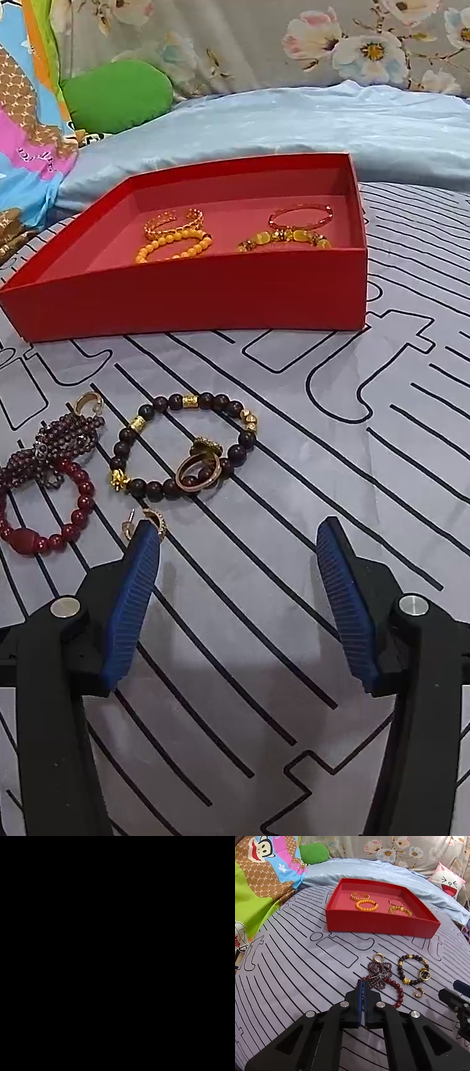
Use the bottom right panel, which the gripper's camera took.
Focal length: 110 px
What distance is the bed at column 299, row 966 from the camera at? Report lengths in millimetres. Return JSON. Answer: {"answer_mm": 163}
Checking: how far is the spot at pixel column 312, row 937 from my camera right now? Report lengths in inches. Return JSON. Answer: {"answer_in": 8.0}
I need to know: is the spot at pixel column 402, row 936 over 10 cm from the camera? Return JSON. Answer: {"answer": true}
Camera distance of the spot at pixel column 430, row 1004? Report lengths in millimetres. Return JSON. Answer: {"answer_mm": 129}
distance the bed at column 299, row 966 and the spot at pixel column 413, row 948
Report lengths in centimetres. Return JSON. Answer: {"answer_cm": 21.0}
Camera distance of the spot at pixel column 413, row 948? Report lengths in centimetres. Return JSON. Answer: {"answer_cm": 19.8}
